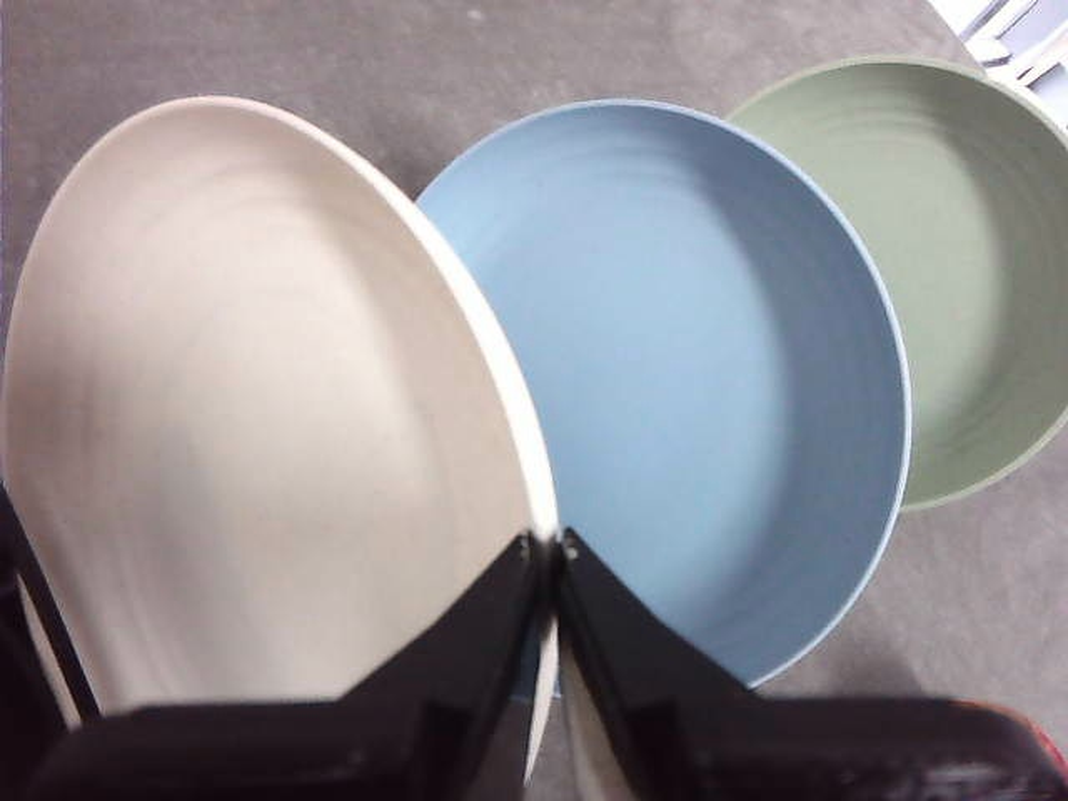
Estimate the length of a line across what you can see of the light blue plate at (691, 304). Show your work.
Actual span ≈ 17.7 cm
Edge pixels: (586, 103), (825, 631)
Span in pixels = sqrt((825 - 586)^2 + (631 - 103)^2) = 580 px
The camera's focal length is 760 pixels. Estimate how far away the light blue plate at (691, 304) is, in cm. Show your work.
Distance from the camera = focal length * actual span / span in pixels = 760 * 17.7 / 580 = 23.2 cm
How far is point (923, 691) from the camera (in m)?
0.387
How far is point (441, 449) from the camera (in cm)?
15.2
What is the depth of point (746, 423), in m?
0.245
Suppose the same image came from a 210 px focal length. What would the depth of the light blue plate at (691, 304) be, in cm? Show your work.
Distance from the camera = focal length * actual span / span in pixels = 210 * 17.7 / 580 = 6.4 cm
